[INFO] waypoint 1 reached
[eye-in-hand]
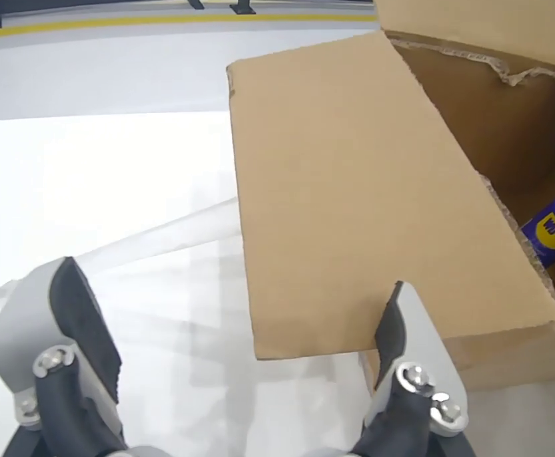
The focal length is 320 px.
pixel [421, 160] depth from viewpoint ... 17.0 centimeters.
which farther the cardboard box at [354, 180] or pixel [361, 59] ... Pixel [361, 59].
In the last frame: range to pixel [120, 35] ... 167.1 centimeters.
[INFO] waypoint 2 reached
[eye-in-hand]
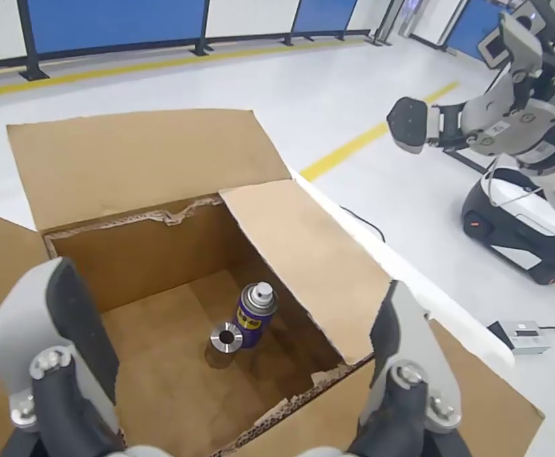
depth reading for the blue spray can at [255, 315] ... 34.1 centimeters.
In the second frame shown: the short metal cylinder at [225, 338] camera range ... 36.3 centimeters.
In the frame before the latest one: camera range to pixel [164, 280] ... 26.5 centimeters.
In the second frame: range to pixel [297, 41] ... 405.1 centimeters.
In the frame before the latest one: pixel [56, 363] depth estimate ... 6.4 centimeters.
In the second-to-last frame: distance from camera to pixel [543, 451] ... 25.2 centimeters.
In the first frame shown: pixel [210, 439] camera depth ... 19.9 centimeters.
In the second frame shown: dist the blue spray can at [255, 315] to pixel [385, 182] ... 201.5 centimeters.
